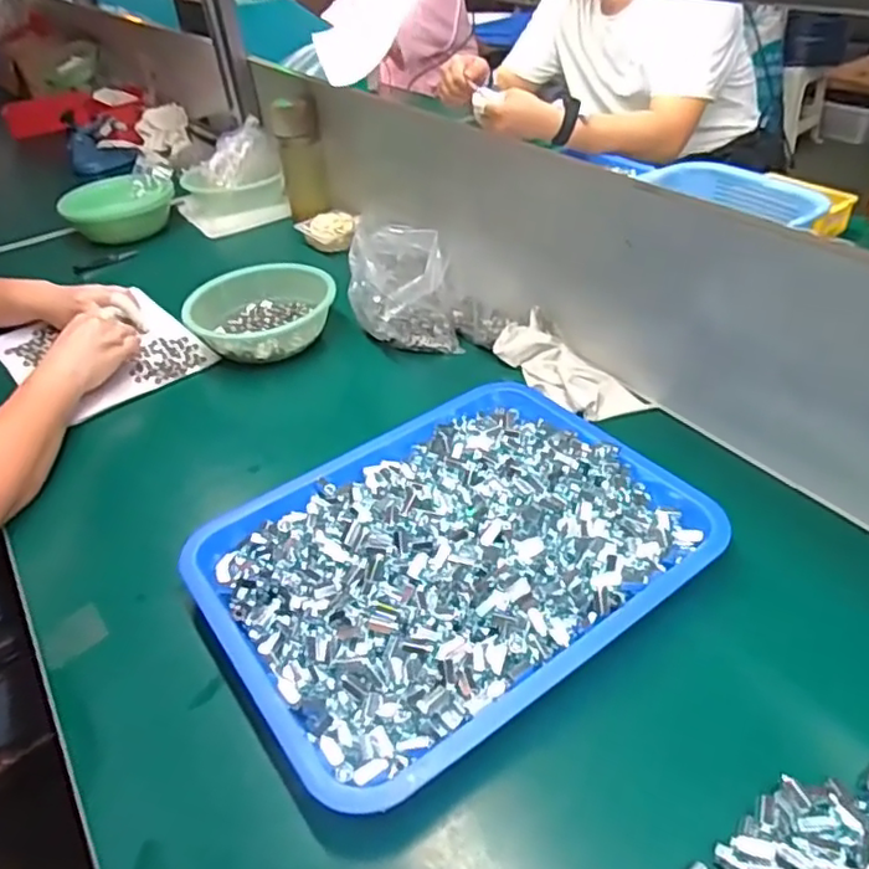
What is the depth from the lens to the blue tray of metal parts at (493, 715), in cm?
59.0
